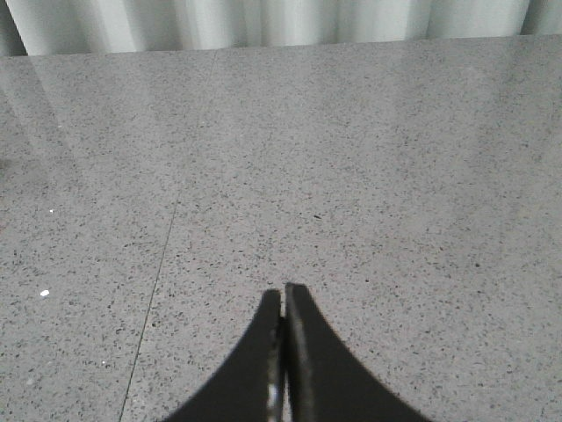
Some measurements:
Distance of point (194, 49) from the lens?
644 millimeters.
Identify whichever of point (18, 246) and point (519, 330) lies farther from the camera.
Point (18, 246).
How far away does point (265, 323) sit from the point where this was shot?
92 millimeters.
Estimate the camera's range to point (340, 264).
328 millimeters.
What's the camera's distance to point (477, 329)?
284 millimeters.
